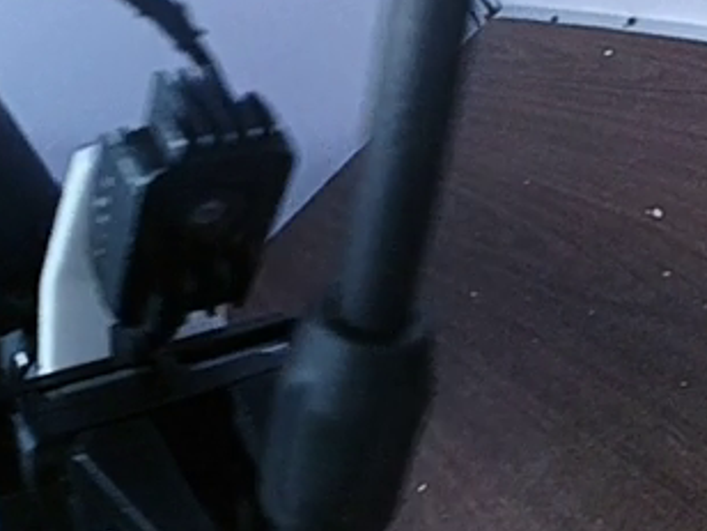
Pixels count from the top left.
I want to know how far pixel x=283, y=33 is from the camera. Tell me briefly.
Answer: In this image, the depth of pixel x=283, y=33 is roughly 77.8 cm.
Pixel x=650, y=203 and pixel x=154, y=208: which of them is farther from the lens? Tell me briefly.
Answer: Depth comparison of pixel x=650, y=203 and pixel x=154, y=208: the farther is pixel x=650, y=203.
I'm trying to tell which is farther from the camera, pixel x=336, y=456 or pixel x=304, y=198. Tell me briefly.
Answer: Between pixel x=336, y=456 and pixel x=304, y=198, the object deeper in the scene is pixel x=304, y=198.
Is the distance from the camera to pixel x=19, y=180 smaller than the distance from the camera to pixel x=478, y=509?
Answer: yes
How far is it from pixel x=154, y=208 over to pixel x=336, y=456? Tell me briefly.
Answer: Straight-line distance, pixel x=154, y=208 to pixel x=336, y=456: 5.7 cm.
